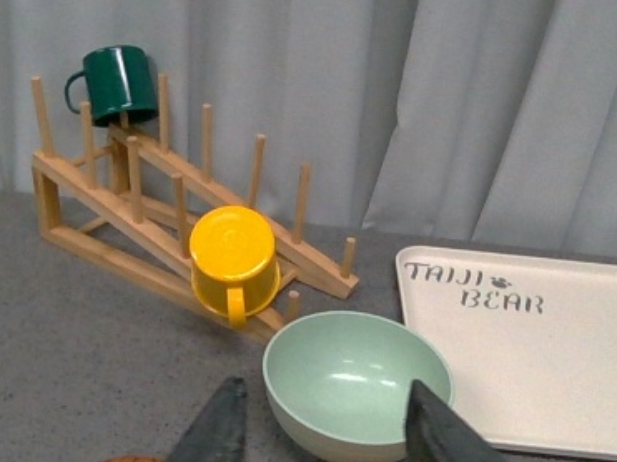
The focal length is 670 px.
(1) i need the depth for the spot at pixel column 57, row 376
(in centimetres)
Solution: About 51.3 centimetres
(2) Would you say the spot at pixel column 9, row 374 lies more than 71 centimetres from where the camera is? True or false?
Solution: False
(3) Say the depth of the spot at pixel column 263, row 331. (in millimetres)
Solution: About 575 millimetres
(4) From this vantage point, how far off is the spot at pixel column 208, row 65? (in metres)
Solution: About 0.710 metres
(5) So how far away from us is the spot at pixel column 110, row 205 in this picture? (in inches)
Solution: About 24.2 inches
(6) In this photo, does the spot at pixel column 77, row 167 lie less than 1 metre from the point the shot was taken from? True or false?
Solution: True
